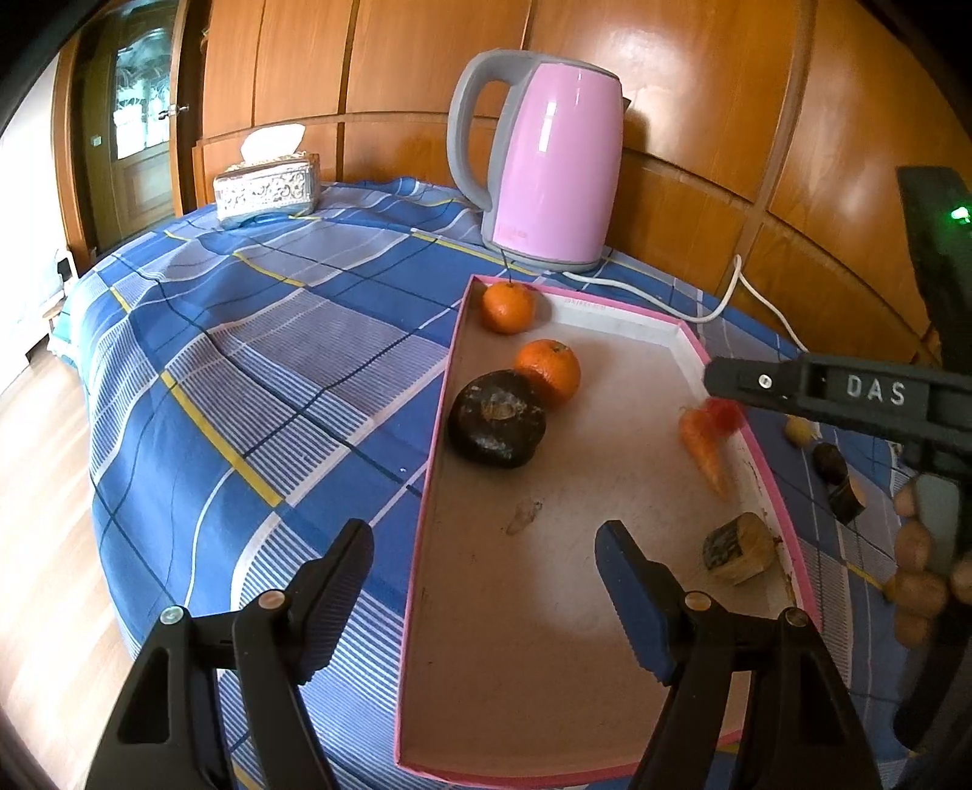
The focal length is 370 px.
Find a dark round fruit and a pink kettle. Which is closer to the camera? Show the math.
Dark round fruit: pixel (497, 420), depth ≈ 17.5 cm
Pink kettle: pixel (547, 164), depth ≈ 29.9 cm
Comparison: 17.5 < 29.9
Answer: dark round fruit
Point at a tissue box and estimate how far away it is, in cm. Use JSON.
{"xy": [268, 186], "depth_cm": 41.9}
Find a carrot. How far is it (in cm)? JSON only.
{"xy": [703, 450], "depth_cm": 19.9}
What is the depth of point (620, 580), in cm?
8.9
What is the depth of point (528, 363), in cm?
20.4
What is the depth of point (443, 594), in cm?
13.8
